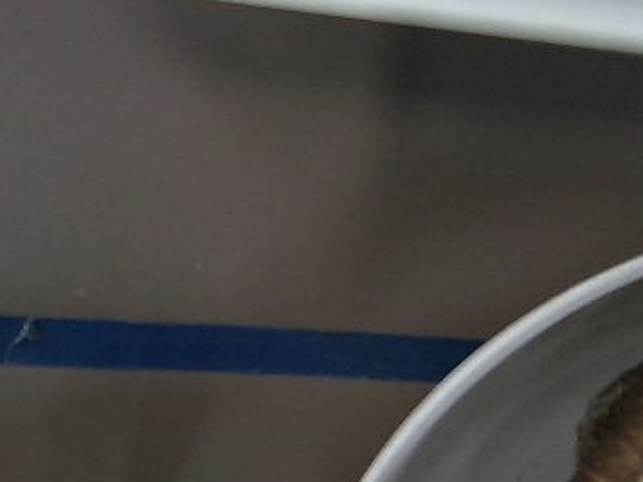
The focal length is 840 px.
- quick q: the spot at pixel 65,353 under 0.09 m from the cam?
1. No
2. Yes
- 1.
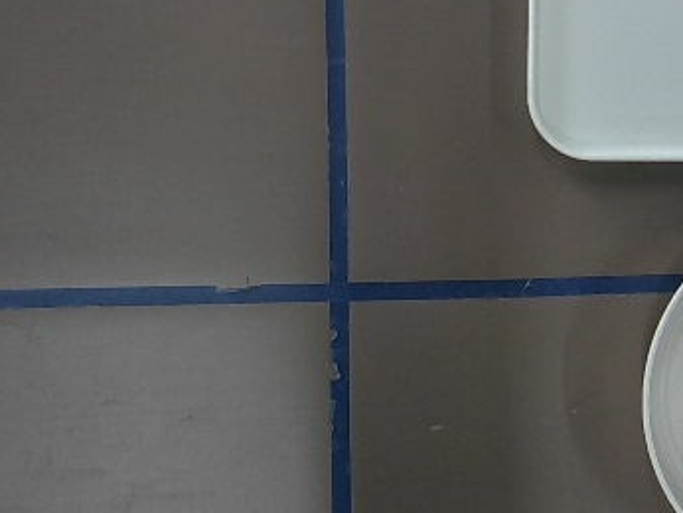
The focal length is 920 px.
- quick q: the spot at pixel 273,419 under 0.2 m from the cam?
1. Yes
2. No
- 2.
